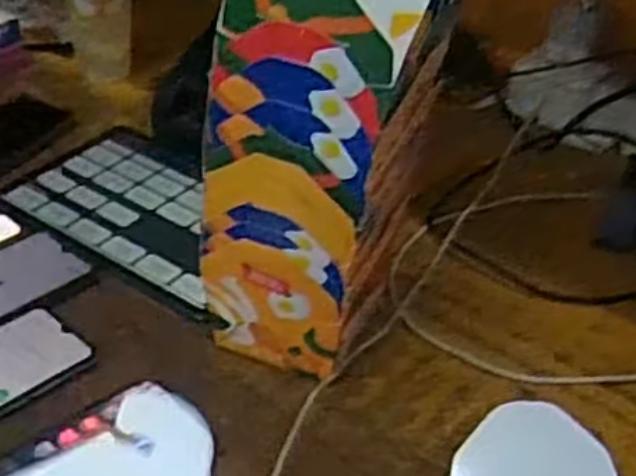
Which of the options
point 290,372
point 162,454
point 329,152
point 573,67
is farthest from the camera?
point 573,67

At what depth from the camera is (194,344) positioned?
67.2 cm

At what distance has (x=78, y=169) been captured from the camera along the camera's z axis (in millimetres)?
831

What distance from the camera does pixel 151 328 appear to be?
2.252 feet

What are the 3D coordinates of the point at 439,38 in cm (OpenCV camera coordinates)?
(6.3, -10.4, 52.4)

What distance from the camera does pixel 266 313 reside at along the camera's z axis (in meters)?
0.619

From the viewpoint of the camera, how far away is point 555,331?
2.360ft

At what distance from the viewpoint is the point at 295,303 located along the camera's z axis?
1.964 ft

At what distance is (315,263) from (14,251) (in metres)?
0.286

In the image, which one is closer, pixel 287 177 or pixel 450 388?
pixel 287 177

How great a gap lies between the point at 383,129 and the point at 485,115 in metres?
0.477

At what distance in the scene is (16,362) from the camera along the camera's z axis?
62.7 centimetres

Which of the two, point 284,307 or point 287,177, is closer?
point 287,177

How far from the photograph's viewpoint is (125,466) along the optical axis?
0.214 m

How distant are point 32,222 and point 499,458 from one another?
417mm

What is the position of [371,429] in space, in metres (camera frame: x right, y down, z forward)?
(0.034, 0.123, 0.617)

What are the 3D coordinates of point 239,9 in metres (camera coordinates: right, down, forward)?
(-0.041, -0.118, 0.503)

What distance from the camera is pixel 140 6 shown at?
1.221m

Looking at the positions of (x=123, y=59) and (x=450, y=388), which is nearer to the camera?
(x=450, y=388)

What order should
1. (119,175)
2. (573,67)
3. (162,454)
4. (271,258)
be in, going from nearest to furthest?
(162,454) → (271,258) → (119,175) → (573,67)

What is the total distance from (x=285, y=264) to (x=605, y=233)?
0.335 meters

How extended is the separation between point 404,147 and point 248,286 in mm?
134

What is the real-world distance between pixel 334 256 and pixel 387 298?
0.497 feet
